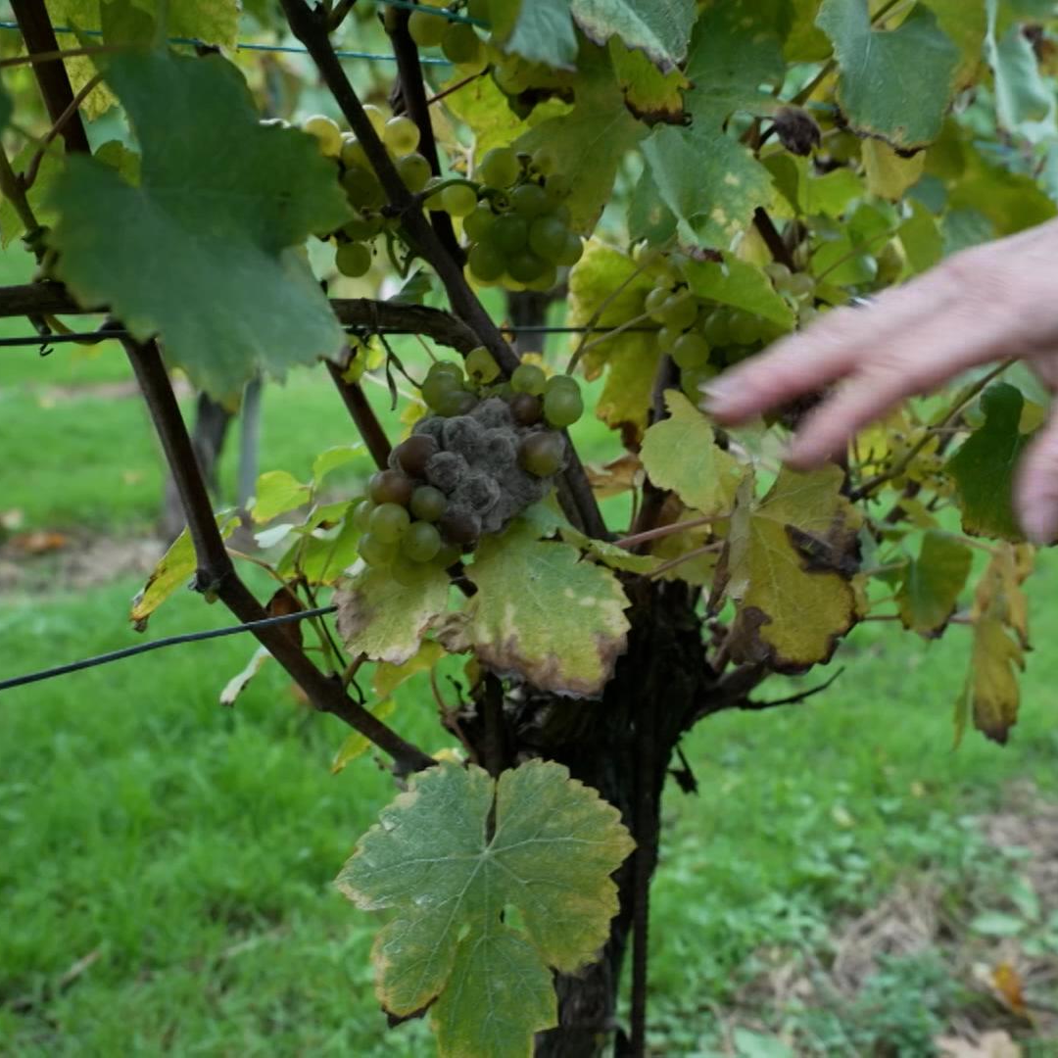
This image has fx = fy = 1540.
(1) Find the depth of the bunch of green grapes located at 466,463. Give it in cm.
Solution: Approx. 54.6 centimeters
